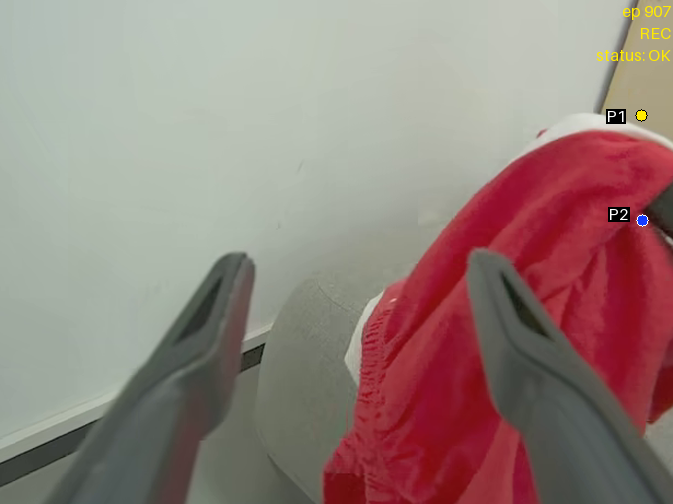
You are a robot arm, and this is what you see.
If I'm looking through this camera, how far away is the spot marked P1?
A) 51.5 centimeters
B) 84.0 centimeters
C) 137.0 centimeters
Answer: C
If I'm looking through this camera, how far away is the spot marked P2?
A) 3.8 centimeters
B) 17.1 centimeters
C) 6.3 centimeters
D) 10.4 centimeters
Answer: B
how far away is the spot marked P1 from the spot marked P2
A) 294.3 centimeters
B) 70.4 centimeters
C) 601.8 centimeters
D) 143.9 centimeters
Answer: D
